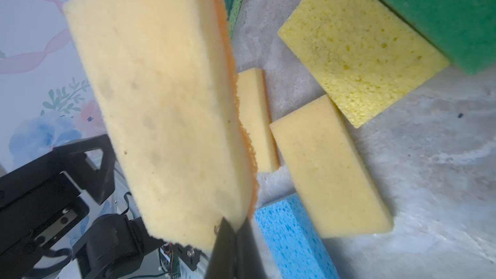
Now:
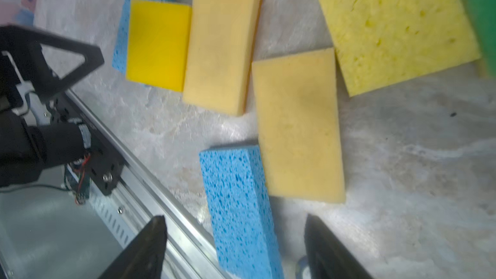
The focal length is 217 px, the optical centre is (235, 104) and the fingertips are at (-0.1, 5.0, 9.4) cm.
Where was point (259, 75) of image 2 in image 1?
[277, 133]
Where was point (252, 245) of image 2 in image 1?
out of view
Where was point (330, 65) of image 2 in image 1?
[328, 108]
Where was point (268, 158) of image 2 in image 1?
[309, 202]
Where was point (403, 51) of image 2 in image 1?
[382, 79]
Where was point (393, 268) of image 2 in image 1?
out of view
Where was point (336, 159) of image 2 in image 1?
[366, 188]
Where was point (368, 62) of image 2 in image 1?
[358, 96]
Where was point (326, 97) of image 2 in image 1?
[336, 135]
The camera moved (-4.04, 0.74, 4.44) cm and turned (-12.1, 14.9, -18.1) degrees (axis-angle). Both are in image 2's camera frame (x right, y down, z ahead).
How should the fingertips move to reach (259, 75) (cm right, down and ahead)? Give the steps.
Match in image 1: (277, 133)
Lens distortion: small
With the camera's turn undone = (277, 133) rotated by (12.1, -14.9, 18.1) degrees = (217, 90)
Disparity in x = 217 - 259 = -42 px
Pixels from centre = 217 - 235 = -18 px
Depth = (focal length · move right - pixels from centre · move ahead) / disparity = (217 · (-4.04) - (-18) · 4.44) / (-42) = (-876.68 - (-79.92)) / (-42) = -796.76 / (-42) = 19.0 cm
Right of the camera = (x - centre x) · depth / focal length = (259 - 235) · 19.0 / 217 = 2.1 cm
Down from the camera = (y - centre y) · depth / focal length = (75 - 104) · 19.0 / 217 = -2.5 cm
From the fingertips = (right, down, depth) - fingertips = (2.1, -2.5, 19.0) - (-0.1, 5.0, 9.4) = (2.2, -7.5, 9.6) cm
Between the fingers? no
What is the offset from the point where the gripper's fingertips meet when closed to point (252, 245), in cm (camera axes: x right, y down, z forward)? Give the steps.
Match in image 1: out of view, so can't triangulate
Depth by eye ≈ 19.8 cm
Right of the camera ≈ 1.6 cm
Down from the camera ≈ 12.1 cm
From the fingertips = (right, down, depth) - fingertips = (1.6, 12.1, 19.8) - (-0.1, 5.0, 9.4) = (1.7, 7.1, 10.4) cm
Between the fingers? no
